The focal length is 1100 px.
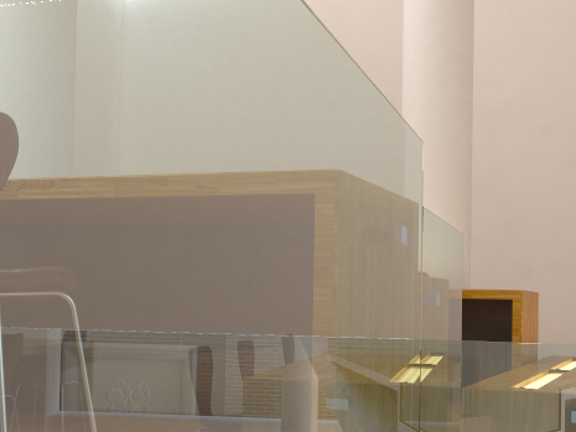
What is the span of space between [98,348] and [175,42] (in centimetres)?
33

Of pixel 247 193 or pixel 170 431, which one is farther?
pixel 247 193

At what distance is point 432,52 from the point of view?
6.83m

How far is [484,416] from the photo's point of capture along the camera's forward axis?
3871 millimetres

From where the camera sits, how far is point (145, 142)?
969 millimetres

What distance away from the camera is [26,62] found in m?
0.75

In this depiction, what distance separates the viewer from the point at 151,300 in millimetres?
982

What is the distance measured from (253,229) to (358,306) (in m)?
0.73

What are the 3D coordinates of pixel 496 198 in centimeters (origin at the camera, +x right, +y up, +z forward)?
(153, 12, 838)

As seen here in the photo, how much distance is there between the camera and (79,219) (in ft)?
2.73

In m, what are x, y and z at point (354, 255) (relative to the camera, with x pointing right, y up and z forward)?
(0.12, -0.07, 1.97)

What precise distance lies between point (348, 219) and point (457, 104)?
5040 millimetres

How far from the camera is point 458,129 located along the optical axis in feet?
22.4

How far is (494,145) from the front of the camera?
8418 millimetres

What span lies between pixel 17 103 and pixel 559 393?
3306 mm

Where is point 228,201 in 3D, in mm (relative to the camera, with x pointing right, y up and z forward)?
(-66, 16, 1217)

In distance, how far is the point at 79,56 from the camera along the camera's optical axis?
833 mm

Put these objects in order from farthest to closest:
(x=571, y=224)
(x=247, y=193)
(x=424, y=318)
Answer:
1. (x=571, y=224)
2. (x=424, y=318)
3. (x=247, y=193)

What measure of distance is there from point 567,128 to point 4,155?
7.89 meters

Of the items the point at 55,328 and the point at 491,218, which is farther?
the point at 491,218

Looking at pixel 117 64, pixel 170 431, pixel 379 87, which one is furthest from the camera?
pixel 379 87

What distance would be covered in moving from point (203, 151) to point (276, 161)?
12.0 inches

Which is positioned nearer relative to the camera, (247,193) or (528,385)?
(247,193)
